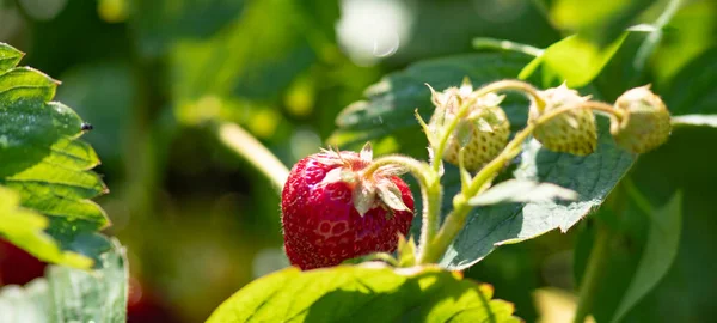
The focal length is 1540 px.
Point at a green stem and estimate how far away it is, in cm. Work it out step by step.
Position in the image: (488, 176)
Endpoints: (418, 260), (600, 102)
Size in pixels = √((600 − 418)² + (260 − 102)²) = 241 px
True size ≈ 4.6 cm
Depth = focal length × true size ÷ size in pixels = 1540 × 4.6 ÷ 241 = 29.4 cm
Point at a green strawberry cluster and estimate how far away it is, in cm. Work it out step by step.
Position in the image: (545, 122)
Endpoints: (428, 125), (669, 120)
Size in pixels = √((669 − 428)² + (125 − 120)²) = 241 px
True size ≈ 4.7 cm
Depth = focal length × true size ÷ size in pixels = 1540 × 4.7 ÷ 241 = 30.0 cm
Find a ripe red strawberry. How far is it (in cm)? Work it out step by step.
Position in the image: (342, 208)
Endpoints: (283, 224), (410, 192)
Size in pixels = √((410 − 283)² + (224 − 192)²) = 131 px
True size ≈ 2.6 cm
Depth = focal length × true size ÷ size in pixels = 1540 × 2.6 ÷ 131 = 30.6 cm
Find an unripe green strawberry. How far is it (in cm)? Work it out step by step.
Position in the image: (472, 126)
Endpoints: (449, 87), (491, 159)
Size in pixels = √((491 − 449)² + (159 − 87)²) = 83 px
True size ≈ 1.7 cm
Depth = focal length × true size ÷ size in pixels = 1540 × 1.7 ÷ 83 = 31.5 cm
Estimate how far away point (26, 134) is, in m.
0.31
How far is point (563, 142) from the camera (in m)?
0.30
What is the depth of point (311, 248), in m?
0.31
